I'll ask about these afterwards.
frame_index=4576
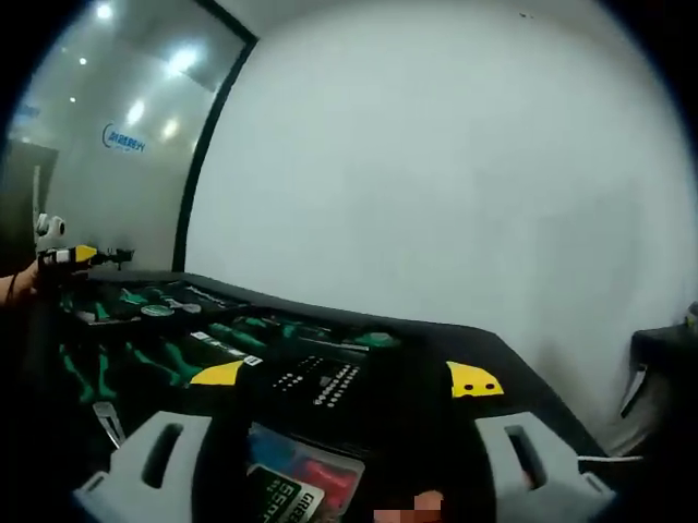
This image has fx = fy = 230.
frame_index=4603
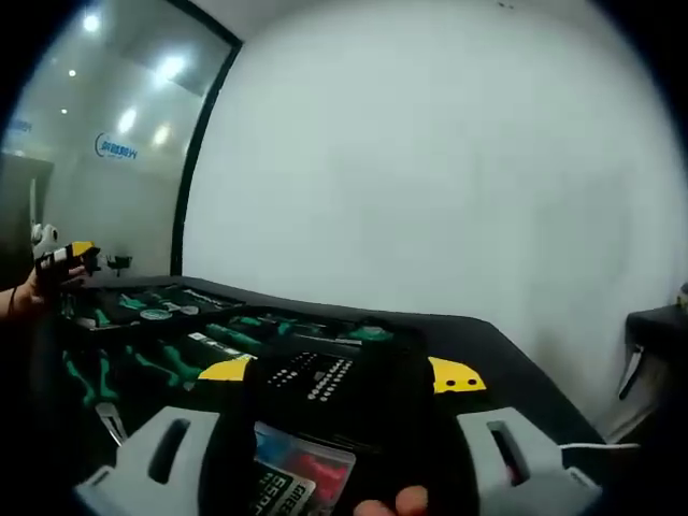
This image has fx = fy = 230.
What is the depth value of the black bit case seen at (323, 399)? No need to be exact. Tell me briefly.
The camera is 14cm from the black bit case seen at (323, 399).
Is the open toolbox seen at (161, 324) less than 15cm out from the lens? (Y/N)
N.
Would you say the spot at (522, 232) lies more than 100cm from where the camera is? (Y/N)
N.
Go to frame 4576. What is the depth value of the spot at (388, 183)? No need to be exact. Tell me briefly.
About 60cm from the camera.
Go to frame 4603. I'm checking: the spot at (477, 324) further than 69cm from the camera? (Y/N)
N.
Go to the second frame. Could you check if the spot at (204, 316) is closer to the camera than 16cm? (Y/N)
N.
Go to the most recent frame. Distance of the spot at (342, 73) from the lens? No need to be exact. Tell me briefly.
I'd estimate 64cm.
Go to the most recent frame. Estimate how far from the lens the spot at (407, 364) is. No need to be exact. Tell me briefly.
The camera is 20cm from the spot at (407, 364).
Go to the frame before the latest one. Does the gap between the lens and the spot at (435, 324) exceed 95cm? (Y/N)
N.
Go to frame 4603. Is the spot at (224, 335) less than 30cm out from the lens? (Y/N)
Y.
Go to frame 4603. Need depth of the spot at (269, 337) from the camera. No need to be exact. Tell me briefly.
Estimated at 26cm.
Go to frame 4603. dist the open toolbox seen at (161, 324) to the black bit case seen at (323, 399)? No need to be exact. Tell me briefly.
It's about 23cm.
